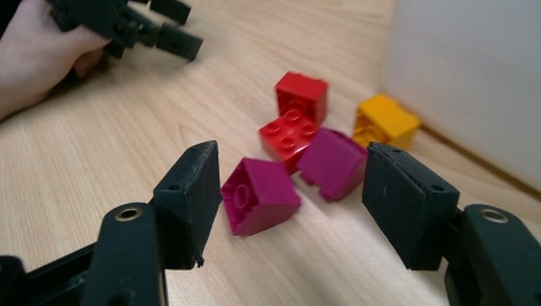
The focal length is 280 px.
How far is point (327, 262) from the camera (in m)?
0.145
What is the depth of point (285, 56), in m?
0.259
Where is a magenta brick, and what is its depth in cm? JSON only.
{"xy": [262, 200], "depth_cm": 13.7}
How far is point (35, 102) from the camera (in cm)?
26.4
